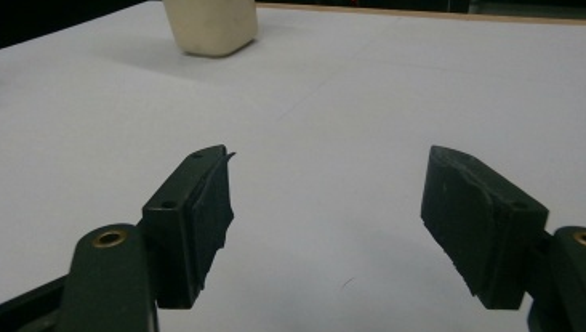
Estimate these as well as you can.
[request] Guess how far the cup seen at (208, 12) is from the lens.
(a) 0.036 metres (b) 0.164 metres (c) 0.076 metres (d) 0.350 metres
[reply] (d) 0.350 metres
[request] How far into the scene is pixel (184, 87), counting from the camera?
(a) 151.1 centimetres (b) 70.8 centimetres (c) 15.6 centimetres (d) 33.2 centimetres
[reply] (d) 33.2 centimetres
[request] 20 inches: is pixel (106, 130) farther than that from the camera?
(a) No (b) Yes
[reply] (a) No
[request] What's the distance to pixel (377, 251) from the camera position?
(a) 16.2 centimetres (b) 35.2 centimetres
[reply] (a) 16.2 centimetres
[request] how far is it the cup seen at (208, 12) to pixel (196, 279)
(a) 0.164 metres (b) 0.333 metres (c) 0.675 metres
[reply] (b) 0.333 metres
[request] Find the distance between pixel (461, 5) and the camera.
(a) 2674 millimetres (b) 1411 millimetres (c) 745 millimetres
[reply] (b) 1411 millimetres
